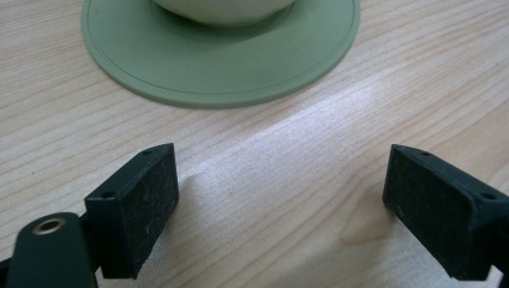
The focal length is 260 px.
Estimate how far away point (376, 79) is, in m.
0.129
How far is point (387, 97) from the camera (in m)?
0.124
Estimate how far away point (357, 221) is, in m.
0.097
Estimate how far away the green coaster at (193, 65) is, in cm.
13.3
